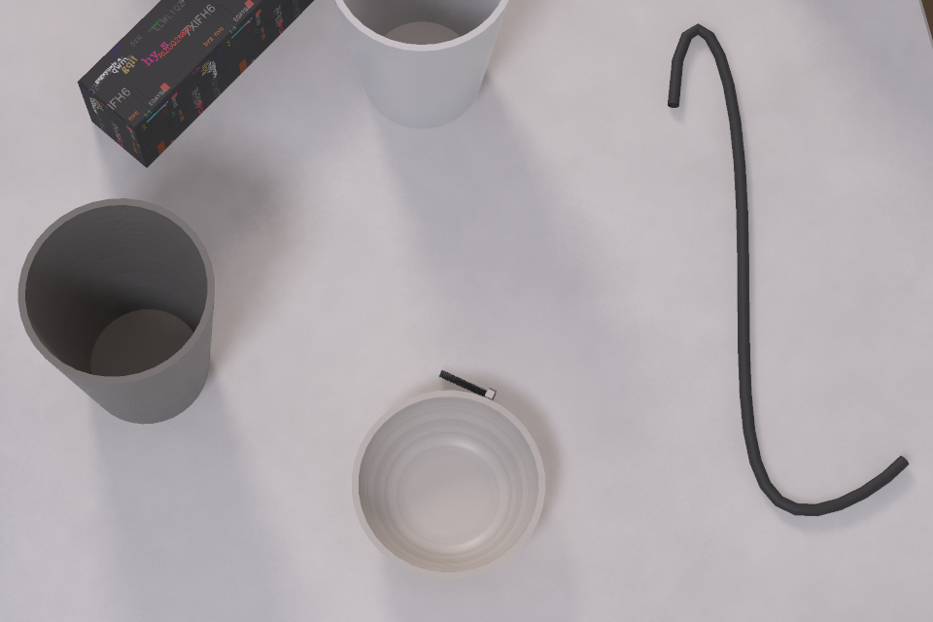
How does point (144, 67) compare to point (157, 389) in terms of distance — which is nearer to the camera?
point (157, 389)

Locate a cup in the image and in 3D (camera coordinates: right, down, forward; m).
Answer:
(122,306), at (-0.157, -0.002, 0.980)

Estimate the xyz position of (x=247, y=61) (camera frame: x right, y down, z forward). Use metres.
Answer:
(-0.105, -0.119, 1.026)

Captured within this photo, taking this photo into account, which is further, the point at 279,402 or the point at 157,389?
the point at 279,402

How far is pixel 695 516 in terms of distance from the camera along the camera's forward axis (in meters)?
0.967

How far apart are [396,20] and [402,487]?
228 mm

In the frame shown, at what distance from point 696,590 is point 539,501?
8.2 centimetres

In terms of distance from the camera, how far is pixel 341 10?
920 mm

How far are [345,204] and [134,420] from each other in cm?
14.3

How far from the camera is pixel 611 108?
1.029 metres

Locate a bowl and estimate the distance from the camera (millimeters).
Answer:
[448,484], 965 millimeters

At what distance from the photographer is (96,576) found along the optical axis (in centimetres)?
95.3

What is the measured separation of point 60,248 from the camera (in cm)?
90.6

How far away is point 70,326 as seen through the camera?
3.108ft

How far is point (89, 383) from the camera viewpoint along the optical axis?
87.8cm

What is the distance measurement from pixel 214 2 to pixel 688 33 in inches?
8.97

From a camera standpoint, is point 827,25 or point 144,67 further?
point 827,25

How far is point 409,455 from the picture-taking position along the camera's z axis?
38.09 inches

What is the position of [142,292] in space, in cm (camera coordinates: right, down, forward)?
(-14.6, -0.9, 97.2)
